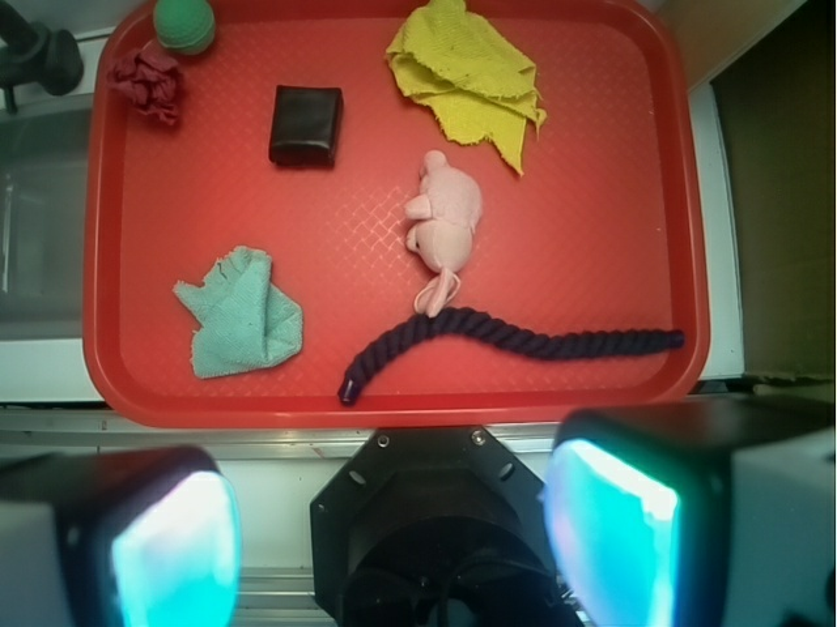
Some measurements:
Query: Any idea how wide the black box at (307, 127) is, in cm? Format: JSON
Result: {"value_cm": 4.1}
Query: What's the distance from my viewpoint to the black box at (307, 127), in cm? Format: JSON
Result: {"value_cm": 25.9}
